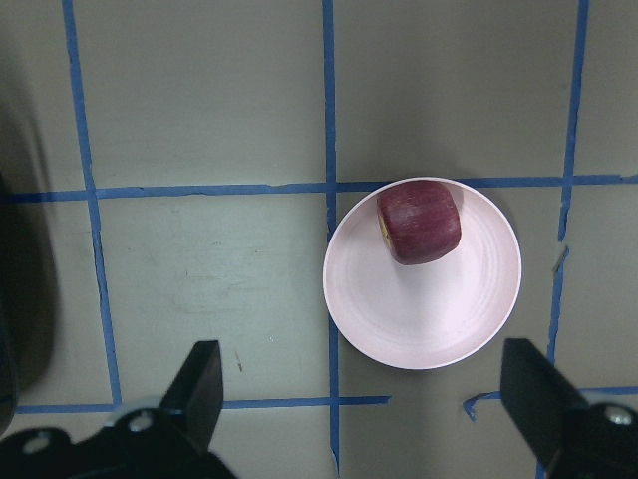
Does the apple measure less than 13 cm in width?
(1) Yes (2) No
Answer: (1)
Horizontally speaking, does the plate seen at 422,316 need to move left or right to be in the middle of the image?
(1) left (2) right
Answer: (1)
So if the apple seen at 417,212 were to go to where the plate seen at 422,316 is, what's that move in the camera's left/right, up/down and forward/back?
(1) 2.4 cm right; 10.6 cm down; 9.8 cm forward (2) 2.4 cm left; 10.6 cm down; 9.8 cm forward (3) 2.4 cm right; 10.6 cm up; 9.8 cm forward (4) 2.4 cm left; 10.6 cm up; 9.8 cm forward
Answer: (1)
